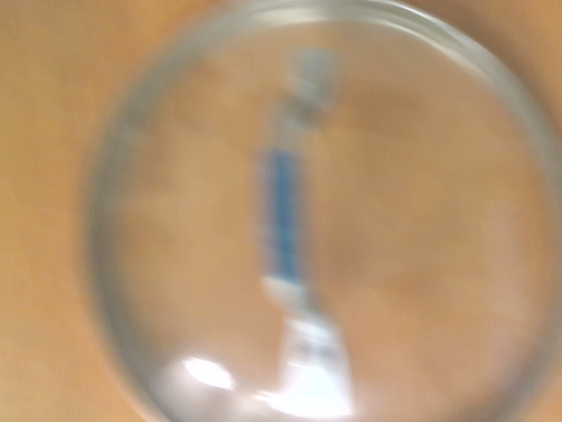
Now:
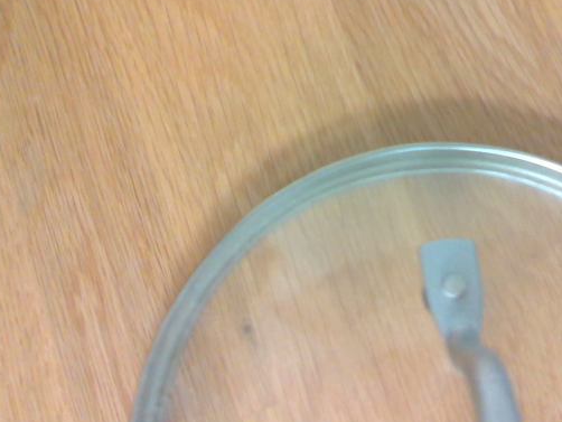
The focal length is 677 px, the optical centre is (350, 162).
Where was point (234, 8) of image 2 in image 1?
out of view
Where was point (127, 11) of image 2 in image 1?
out of view
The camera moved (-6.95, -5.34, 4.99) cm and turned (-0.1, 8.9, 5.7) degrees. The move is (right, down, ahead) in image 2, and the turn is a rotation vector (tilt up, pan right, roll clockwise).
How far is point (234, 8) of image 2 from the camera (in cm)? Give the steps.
Same point in image 1: out of view, so can't triangulate
Depth ≈ 20.2 cm
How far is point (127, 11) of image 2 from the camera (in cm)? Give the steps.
Same point in image 1: out of view, so can't triangulate
Depth ≈ 20.0 cm
